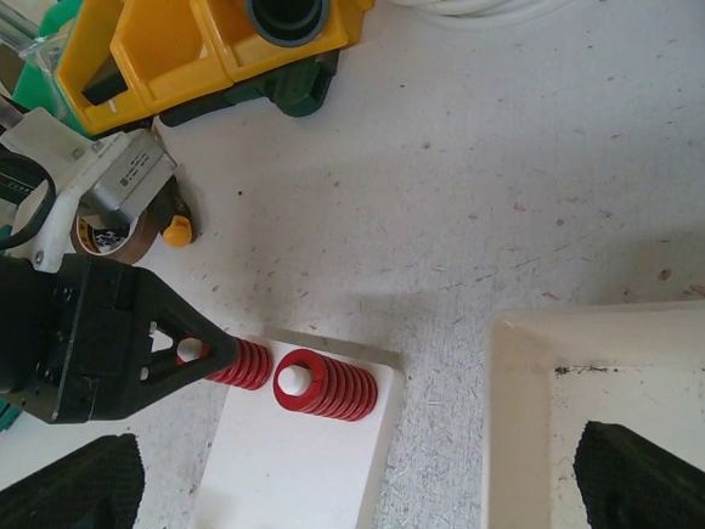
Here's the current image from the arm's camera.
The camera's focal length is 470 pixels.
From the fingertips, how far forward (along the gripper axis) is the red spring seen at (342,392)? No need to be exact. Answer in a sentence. In the gripper's forward direction, the gap from the tips to the red spring seen at (342,392) measures 4 inches.
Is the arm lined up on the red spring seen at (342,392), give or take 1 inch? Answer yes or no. No.
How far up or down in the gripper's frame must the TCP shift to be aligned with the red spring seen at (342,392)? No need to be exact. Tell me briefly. It's 3 inches down in the gripper's frame.
